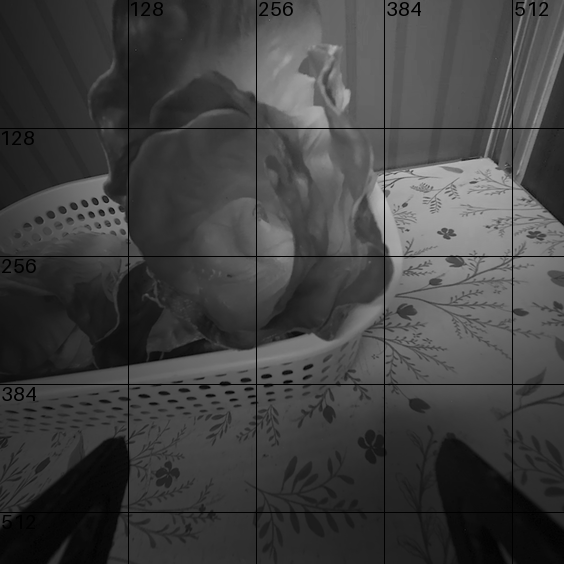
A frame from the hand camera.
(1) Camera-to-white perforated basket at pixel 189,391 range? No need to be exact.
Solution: 18 cm
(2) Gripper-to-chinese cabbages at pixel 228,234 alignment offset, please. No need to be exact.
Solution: Left 3 cm, then up 4 cm
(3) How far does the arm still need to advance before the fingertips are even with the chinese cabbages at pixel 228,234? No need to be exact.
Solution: 8 cm
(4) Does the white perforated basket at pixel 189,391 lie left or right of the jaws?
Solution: Left
